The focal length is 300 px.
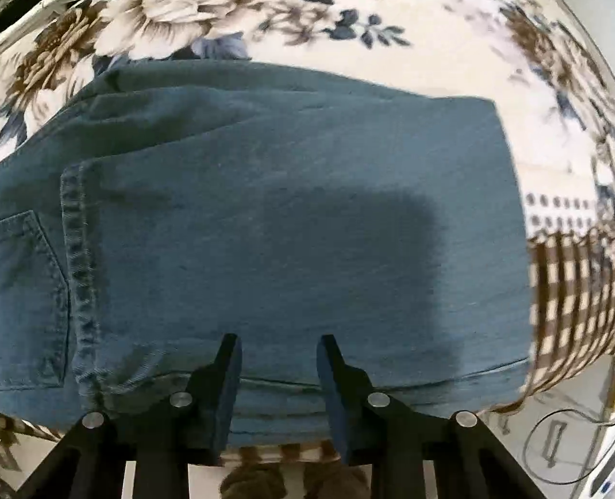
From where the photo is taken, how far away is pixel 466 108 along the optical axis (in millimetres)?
211

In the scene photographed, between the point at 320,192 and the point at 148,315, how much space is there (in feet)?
0.470

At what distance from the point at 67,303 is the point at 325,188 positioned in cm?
21.7

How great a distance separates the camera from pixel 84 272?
6.77 inches

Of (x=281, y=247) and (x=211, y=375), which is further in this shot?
(x=281, y=247)

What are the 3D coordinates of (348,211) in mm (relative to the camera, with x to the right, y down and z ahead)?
(27, -25, 192)

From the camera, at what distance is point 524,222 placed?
202 mm

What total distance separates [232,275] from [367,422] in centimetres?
13.5

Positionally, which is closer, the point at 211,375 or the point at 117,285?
the point at 211,375

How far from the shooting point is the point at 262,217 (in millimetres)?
188

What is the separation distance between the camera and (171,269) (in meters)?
0.180

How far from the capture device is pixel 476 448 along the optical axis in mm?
52

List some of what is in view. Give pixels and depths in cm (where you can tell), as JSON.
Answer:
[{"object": "jeans", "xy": [230, 239], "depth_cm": 18.5}, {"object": "floral blanket", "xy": [230, 12]}, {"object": "back pocket", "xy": [14, 296]}]

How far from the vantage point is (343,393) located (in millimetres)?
79

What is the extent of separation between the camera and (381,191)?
19.6 centimetres

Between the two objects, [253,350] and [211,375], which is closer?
[211,375]

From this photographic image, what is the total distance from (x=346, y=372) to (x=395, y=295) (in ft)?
0.362

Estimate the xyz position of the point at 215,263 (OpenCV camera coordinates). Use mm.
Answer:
(-59, 9, 183)
